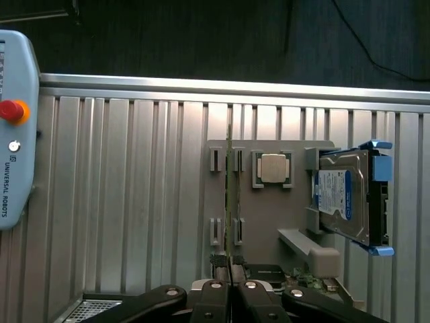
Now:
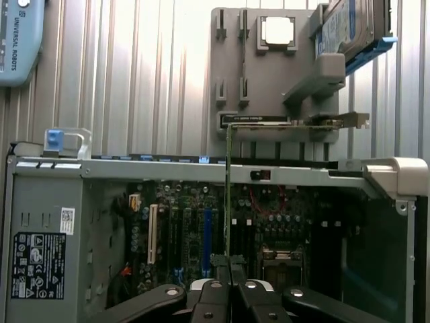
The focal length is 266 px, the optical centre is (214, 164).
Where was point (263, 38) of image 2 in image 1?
[258, 175]
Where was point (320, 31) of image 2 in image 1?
[316, 174]
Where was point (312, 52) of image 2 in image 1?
[309, 188]
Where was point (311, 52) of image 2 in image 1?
[307, 187]
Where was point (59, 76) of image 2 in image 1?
[51, 209]
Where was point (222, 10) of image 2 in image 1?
[216, 151]
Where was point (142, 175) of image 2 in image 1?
out of view
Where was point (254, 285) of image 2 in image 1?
on the gripper
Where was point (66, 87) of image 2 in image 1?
[58, 221]
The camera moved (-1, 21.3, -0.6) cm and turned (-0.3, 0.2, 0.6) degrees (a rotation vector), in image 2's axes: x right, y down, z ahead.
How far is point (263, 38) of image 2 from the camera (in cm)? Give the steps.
In image 1: (258, 175)
Lens distortion: small
With the camera's turn undone = (258, 175) rotated by (0.3, -0.2, -0.6) degrees = (257, 173)
Disparity in y = 173 - 38 = 135 px
Pixels from centre = 173 - 164 = 9 px
Depth = (focal length × move down - pixels from centre × move ahead) / disparity = (266 × 21.3 - 9 × (-0.6)) / 135 = (5665.8 - (-5.4)) / 135 = 5671.2 / 135 = 42.0 cm
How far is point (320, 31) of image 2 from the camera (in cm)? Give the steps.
In image 1: (316, 174)
Lens distortion: small
With the camera's turn undone = (316, 174) rotated by (0.3, -0.2, -0.6) degrees = (315, 172)
Disparity in y = 172 - 31 = 141 px
Pixels from centre = 172 - 164 = 8 px
Depth = (focal length × move down - pixels from centre × move ahead) / disparity = (266 × 21.3 - 8 × (-0.6)) / 141 = (5665.8 - (-4.8)) / 141 = 5670.6 / 141 = 40.2 cm
